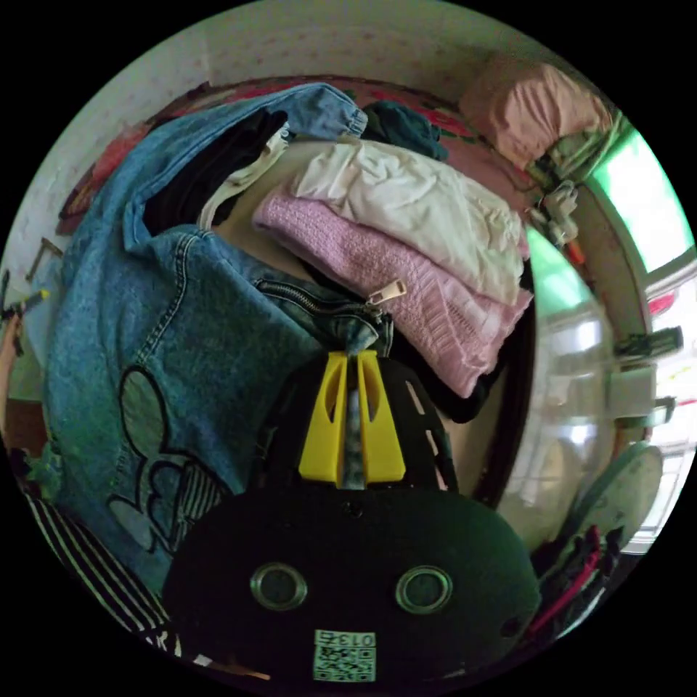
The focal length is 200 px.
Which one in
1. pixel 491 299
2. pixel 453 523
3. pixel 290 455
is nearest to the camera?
pixel 453 523

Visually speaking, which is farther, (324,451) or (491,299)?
(491,299)

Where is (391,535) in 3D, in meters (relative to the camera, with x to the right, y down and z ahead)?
(0.010, 0.045, 0.039)

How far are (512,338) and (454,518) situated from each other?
0.916 feet

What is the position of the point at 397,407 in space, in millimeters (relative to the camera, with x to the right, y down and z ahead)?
(19, 22, 82)

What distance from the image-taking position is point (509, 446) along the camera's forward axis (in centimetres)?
20.7

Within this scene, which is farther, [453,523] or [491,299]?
[491,299]

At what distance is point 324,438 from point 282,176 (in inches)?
15.63

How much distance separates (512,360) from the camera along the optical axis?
233 mm

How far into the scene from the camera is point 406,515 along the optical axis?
0.04 meters

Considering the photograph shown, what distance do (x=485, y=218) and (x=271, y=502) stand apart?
1.172ft

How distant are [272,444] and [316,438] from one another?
1.7 cm

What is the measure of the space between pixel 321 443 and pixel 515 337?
292mm

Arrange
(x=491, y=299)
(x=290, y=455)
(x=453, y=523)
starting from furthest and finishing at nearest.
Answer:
(x=491, y=299)
(x=290, y=455)
(x=453, y=523)

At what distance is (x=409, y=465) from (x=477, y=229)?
0.937 ft

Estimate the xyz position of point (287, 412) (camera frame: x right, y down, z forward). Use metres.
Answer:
(-0.026, 0.024, 0.081)

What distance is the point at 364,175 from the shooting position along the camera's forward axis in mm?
175

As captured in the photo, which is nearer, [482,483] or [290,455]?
[290,455]

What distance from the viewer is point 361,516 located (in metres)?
0.04

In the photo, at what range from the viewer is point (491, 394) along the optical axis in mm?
232

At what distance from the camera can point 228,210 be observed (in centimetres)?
23.9

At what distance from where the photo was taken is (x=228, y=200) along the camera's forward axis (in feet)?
0.76

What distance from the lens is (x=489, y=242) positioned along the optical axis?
20.5cm
